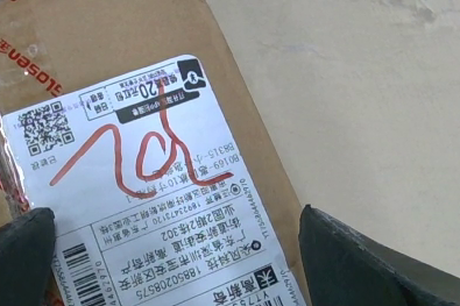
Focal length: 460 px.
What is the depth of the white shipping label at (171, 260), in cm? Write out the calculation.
True size: about 7.6 cm
Opposite edges: (64, 297), (270, 226)
Size in the image = sqrt((270 - 64)^2 + (297 - 226)^2) = 218 px
Depth = focal length * true size / size in the image = 460 * 7.6 / 218 = 16.0 cm
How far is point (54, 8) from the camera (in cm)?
17.3
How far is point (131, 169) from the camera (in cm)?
16.6
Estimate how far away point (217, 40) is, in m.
0.18
